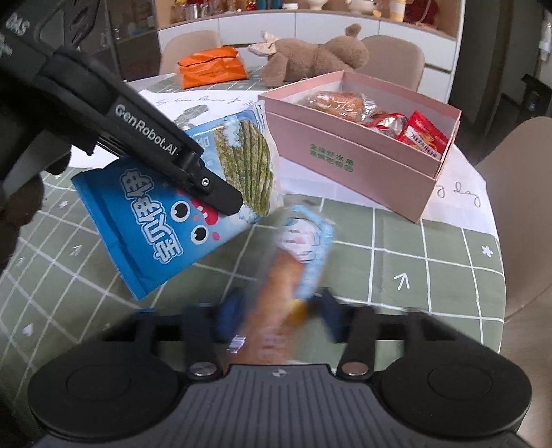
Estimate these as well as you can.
Tell me how much more distant the surface at (237, 44) is than the surface at (388, 91). Answer in cm. Reply in plain English.
=> The surface at (237, 44) is 78.7 cm farther back.
In terms of depth, which comes first from the camera: the surface at (124, 64) or the surface at (220, 41)? Reply in plain English.
=> The surface at (220, 41), by the look of it.
Could you tell me how far apart the surface at (388, 91) and the surface at (220, 41) really are? Answer in cm. Reply in plain English.
=> Straight line: 108.8 cm.
Distance between the surface at (110, 106) and the surface at (124, 64) please
Answer in cm. Reply in plain English.
=> It comes to 193.6 cm.
In this picture, how far from the camera is the surface at (417, 379)? Answer in cm. Reply in plain English.
=> 4.8 cm or so.
Ranking the surface at (110, 106) and the surface at (175, 257) by distance from the camera, which comes out farther? Reply in plain English.
=> My answer is the surface at (175, 257).
